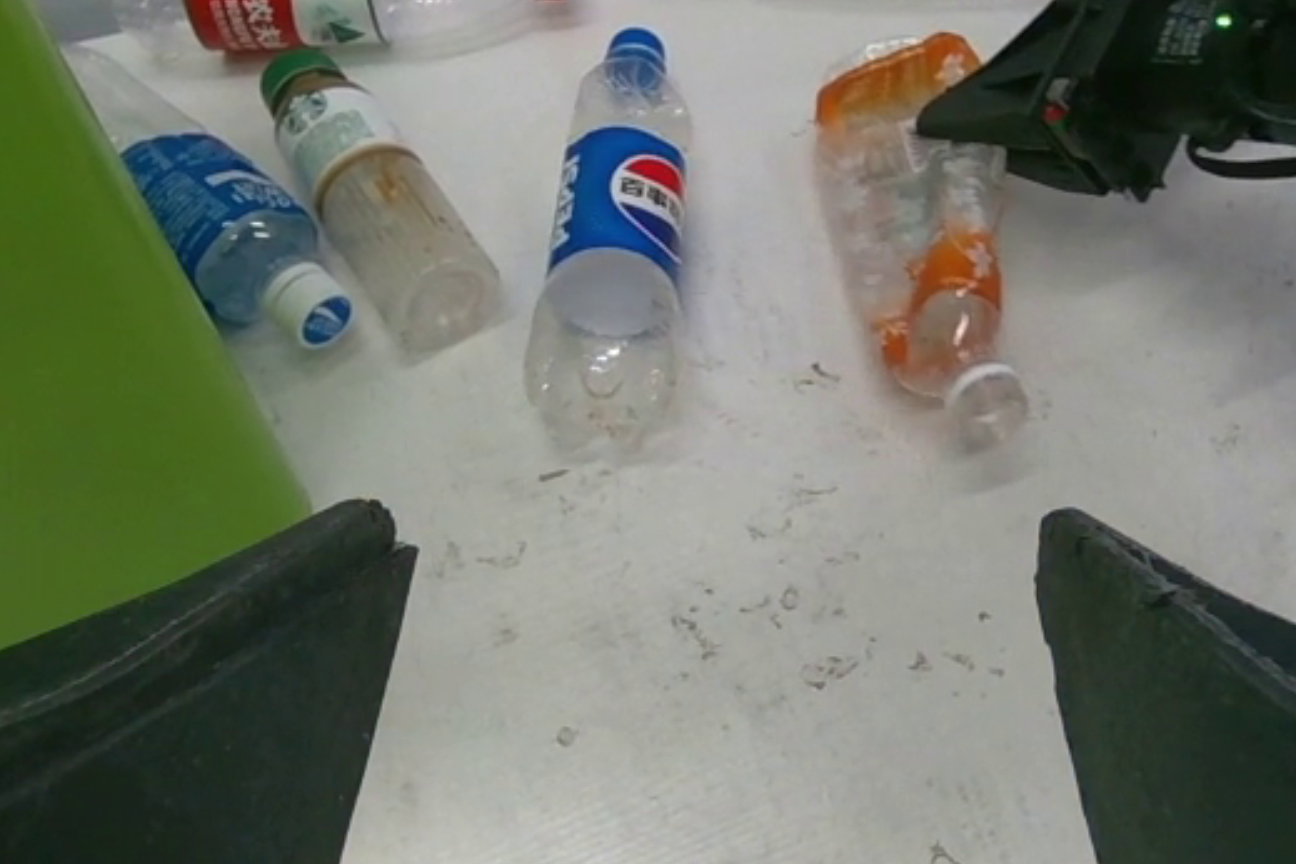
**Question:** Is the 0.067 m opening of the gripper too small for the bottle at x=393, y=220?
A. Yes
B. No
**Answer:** B.

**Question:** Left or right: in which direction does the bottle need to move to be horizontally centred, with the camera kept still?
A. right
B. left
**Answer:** A.

